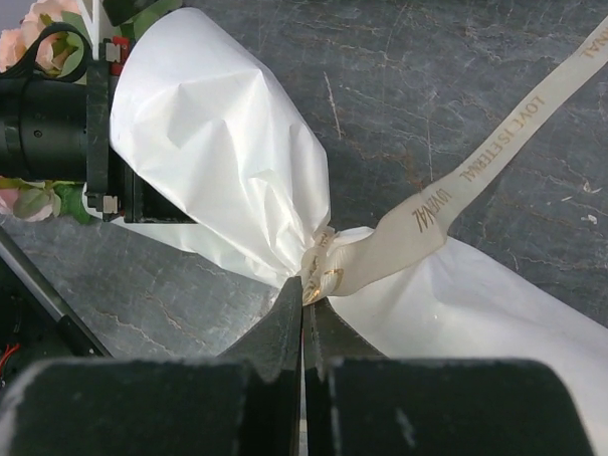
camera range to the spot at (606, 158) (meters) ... 0.301
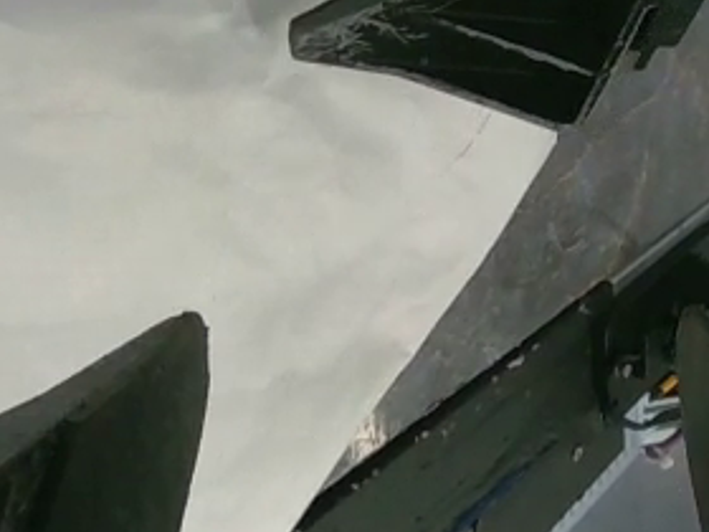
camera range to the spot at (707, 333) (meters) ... 0.126
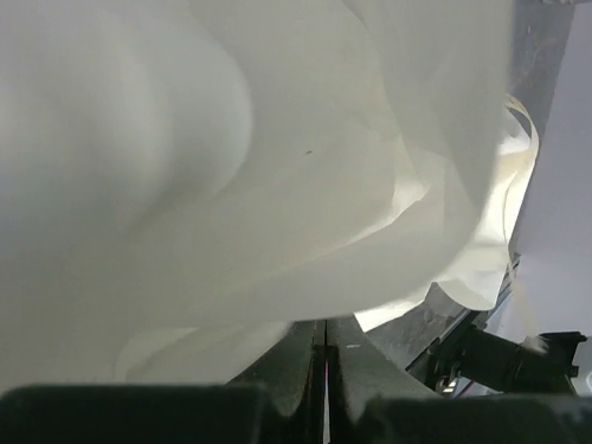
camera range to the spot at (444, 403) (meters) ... 0.032
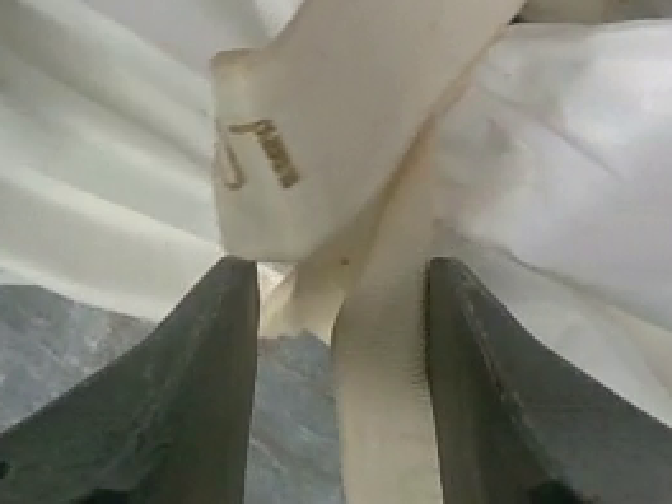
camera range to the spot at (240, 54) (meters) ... 0.141
